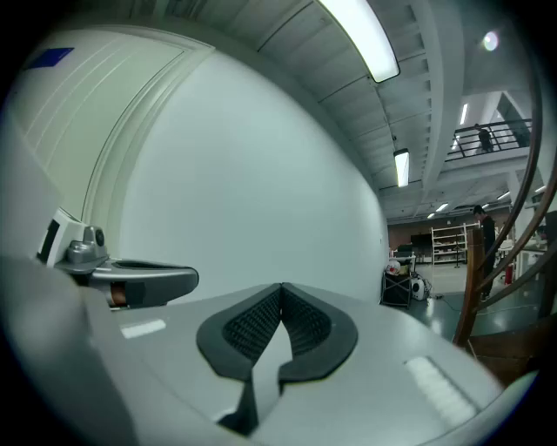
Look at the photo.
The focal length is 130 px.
Q: How far is the spot at (283, 208) from me, looking through this camera? Roughly is fine. Say it as you would aloud.
A: Forty-seven centimetres
Q: Checking: how far is the spot at (191, 216) from my camera right now? Roughly is fine. Say it as you would aloud.
A: Twenty-seven centimetres
Q: Is the spot at (357, 294) more distant from the camera than 200 centimetres? Reply YES or NO.
A: NO
Q: Which has more distance from the camera: the spot at (312, 273) or the spot at (358, 212)?
A: The spot at (358, 212)
Q: How much farther from the viewer is the spot at (307, 184) than the spot at (267, 274)? Roughly is fine. Say it as you would aloud.
A: Twenty-two centimetres
